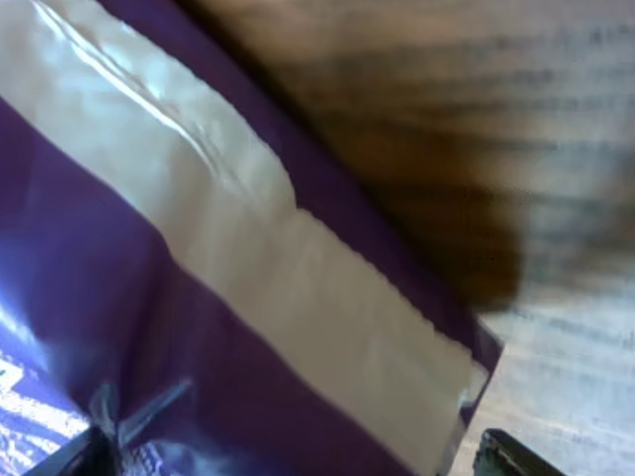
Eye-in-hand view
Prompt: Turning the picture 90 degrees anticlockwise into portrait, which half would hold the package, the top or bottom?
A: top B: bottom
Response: B

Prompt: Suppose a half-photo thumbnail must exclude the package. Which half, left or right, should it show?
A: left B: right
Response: B

